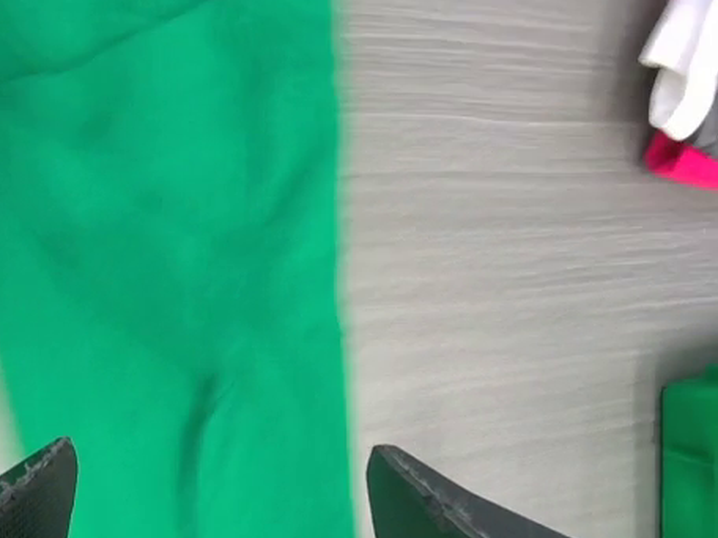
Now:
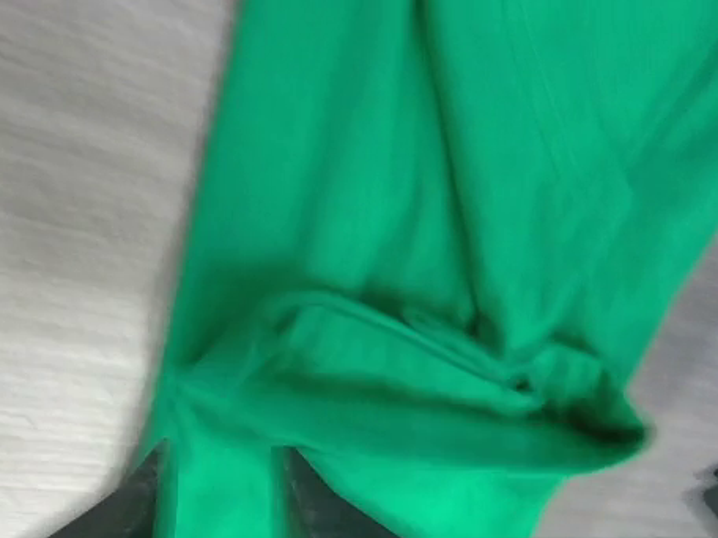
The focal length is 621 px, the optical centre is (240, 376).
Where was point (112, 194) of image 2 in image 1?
out of view
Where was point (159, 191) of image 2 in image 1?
out of view
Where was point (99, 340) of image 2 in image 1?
out of view
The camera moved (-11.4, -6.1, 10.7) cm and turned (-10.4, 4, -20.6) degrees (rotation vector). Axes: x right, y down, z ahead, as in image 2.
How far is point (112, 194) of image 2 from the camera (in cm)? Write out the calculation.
Match in image 1: out of view, so can't triangulate
Depth by eye ≈ 17.8 cm
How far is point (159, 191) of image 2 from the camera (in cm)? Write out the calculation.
Match in image 1: out of view, so can't triangulate
Depth by eye ≈ 18.2 cm
